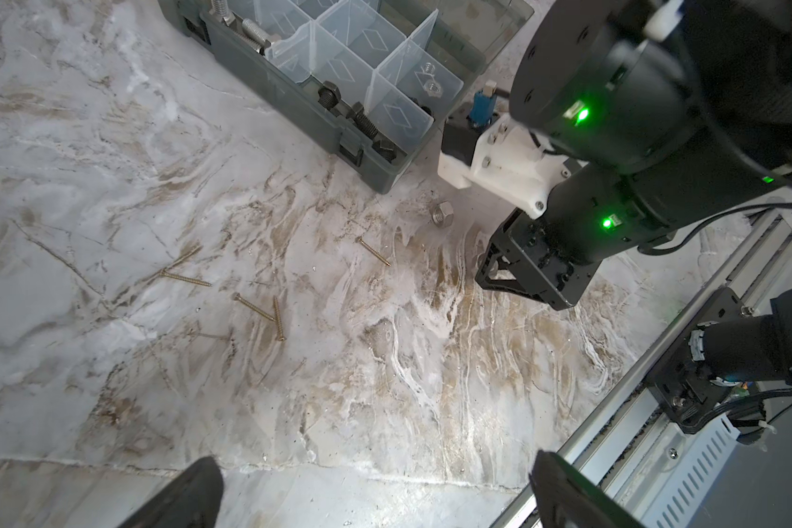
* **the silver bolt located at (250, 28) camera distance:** 33.8 cm
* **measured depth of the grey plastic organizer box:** 31.5 cm
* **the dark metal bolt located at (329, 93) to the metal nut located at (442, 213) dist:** 16.8 cm
